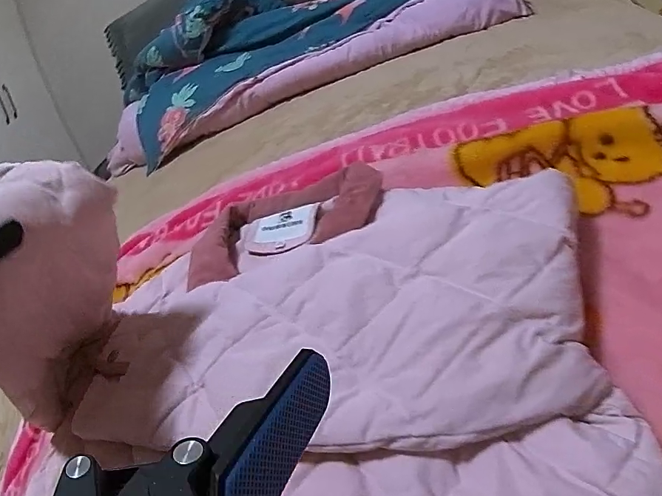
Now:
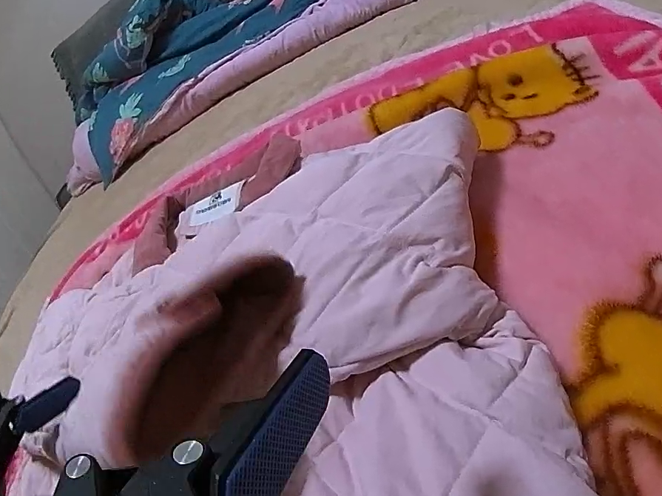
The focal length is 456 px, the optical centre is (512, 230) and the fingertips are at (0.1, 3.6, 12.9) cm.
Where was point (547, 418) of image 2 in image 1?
out of view
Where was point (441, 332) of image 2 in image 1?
[558, 408]
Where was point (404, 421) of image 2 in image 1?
[523, 494]
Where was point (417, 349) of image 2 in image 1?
[533, 423]
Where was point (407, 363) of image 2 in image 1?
[522, 435]
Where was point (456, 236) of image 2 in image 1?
[571, 312]
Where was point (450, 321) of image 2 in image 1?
[568, 398]
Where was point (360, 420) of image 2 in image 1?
[473, 488]
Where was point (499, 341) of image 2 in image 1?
[609, 419]
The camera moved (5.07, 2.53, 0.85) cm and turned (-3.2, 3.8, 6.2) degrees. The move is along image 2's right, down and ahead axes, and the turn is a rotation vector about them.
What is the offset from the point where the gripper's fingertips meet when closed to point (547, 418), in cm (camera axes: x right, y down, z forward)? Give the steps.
In image 1: out of view, so can't triangulate
Depth by eye ≈ 16.7 cm
Right of the camera ≈ 1.4 cm
Down from the camera ≈ 7.4 cm
Offset = (right, down, depth) − fingertips = (1.4, 7.4, 16.7) − (0.1, 3.6, 12.9) = (1.3, 3.8, 3.8) cm
Between the fingers? no
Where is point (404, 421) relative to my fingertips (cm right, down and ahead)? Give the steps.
In image 1: (523, 494)
Lens distortion: too large to triangulate
Depth by eye ≈ 17.5 cm
Right of the camera ≈ -4.5 cm
Down from the camera ≈ 8.0 cm
Offset = (right, down, depth) − fingertips = (-4.5, 8.0, 17.5) − (0.1, 3.6, 12.9) = (-4.6, 4.4, 4.6) cm
Between the fingers? no
